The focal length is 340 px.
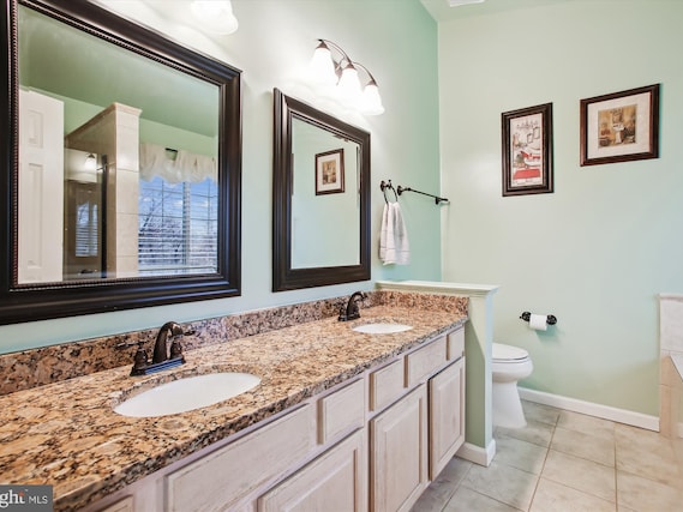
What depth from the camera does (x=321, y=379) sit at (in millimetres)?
929

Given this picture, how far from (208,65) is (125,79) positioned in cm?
30

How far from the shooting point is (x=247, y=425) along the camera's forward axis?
2.41 ft

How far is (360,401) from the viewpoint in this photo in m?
1.10

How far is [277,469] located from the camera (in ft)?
2.70

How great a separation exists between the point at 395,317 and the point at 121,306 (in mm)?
1178

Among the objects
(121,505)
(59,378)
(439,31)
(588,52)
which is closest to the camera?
(121,505)

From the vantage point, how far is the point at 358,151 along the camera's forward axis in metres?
2.01

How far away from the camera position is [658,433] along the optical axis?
2.06 m

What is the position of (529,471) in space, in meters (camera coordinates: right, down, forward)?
(0.98, 1.12, 1.75)

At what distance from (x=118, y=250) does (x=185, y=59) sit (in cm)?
70

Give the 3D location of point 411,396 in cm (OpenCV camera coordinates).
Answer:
(28, 56, 136)

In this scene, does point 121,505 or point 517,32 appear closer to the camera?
point 121,505

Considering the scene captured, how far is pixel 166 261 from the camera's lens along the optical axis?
1.17 metres

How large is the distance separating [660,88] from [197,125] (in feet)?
8.80

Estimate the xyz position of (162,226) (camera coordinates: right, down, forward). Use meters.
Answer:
(-0.59, -0.10, 1.16)

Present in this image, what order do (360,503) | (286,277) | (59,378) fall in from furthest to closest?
(286,277)
(360,503)
(59,378)

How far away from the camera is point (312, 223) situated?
5.63ft

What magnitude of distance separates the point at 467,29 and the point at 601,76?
1.08 m

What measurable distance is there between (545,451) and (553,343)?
0.80 metres

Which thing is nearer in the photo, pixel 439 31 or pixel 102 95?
pixel 102 95

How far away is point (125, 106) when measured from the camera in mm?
1089

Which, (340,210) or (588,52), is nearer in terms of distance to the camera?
(340,210)
